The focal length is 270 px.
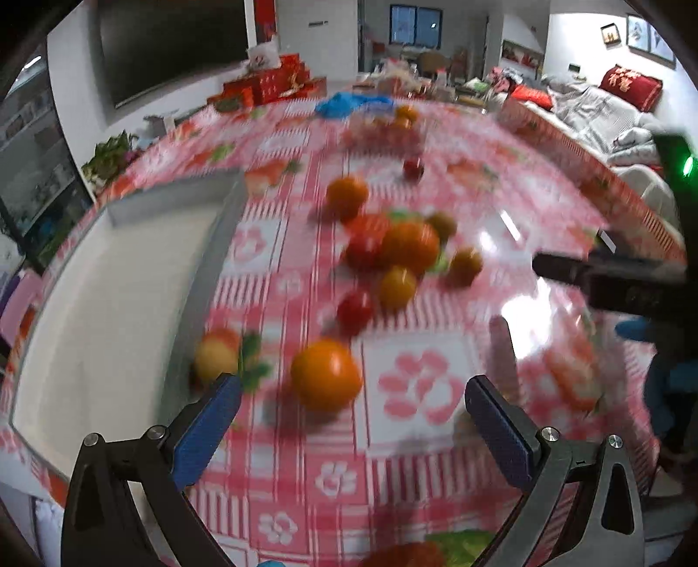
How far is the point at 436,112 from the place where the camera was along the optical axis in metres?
0.492

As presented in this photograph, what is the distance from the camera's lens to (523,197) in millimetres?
271

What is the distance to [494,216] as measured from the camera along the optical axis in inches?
9.51

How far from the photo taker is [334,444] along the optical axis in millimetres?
127

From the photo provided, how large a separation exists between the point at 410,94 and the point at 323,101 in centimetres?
62.1

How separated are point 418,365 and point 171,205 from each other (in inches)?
11.61

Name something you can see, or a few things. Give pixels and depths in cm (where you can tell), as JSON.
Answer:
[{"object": "shallow white tray", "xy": [109, 305]}, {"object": "single red tomato", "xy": [412, 168], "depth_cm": 26.2}, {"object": "small yellowish fruit", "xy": [216, 355], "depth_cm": 13.3}, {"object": "table", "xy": [414, 436], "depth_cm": 12.8}, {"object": "large orange", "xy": [326, 375], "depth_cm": 11.6}]

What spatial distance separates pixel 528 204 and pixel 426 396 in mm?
270

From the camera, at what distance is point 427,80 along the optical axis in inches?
47.31

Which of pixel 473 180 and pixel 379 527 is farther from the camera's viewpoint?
pixel 473 180

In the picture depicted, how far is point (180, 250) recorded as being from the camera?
0.216 m

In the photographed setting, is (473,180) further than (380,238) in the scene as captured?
Yes

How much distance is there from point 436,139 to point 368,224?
0.272m

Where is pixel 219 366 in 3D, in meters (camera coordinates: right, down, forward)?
(-0.072, 0.037, 0.132)

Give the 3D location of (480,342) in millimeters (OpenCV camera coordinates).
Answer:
(84, 28, 160)

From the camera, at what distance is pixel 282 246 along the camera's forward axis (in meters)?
0.215

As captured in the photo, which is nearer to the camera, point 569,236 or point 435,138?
point 569,236

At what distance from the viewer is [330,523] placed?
9.9cm
